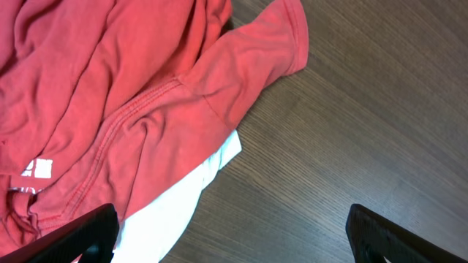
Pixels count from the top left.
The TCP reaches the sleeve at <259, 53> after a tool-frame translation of 1in right, 2in up and 6in forward.
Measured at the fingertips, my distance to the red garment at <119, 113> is 5in.
